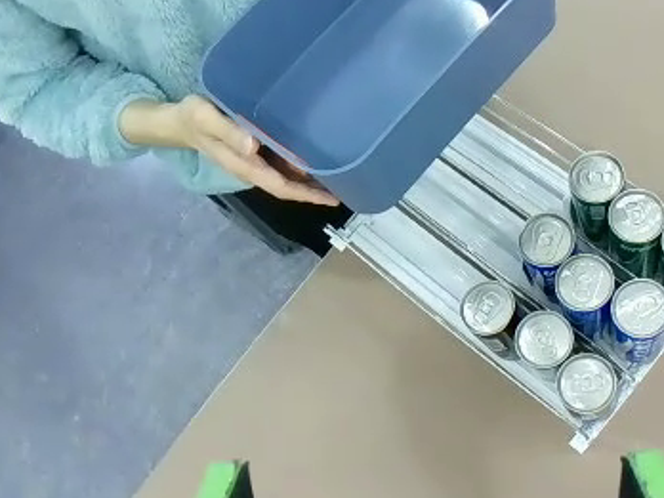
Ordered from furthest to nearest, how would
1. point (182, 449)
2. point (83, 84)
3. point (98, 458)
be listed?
point (98, 458) > point (182, 449) > point (83, 84)

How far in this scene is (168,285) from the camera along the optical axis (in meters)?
2.023

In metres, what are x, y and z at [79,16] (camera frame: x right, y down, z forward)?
(-0.238, -0.211, 0.582)

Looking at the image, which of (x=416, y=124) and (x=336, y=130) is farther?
(x=336, y=130)

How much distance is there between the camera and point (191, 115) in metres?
0.559

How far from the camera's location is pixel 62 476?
6.420 feet

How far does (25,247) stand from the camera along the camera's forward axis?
2344mm

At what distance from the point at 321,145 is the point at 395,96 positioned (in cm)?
7.8

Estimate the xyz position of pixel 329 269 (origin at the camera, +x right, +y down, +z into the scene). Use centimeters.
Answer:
(-0.4, 2.5, 81.3)

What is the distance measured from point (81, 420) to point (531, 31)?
187.6cm

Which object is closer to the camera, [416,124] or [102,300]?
[416,124]

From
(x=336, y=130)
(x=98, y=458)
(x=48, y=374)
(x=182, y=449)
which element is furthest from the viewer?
(x=48, y=374)

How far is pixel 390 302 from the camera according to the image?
76.9cm

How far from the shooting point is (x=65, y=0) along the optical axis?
0.557 metres

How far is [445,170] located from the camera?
0.793 metres

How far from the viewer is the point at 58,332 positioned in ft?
7.037

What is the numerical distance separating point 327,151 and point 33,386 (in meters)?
1.896

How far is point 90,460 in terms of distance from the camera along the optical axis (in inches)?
76.11

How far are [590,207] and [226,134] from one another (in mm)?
324

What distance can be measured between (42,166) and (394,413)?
2139 millimetres

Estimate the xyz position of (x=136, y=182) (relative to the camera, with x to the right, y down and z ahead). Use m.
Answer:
(-0.653, -0.219, 2.218)

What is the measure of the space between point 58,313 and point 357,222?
5.479 feet
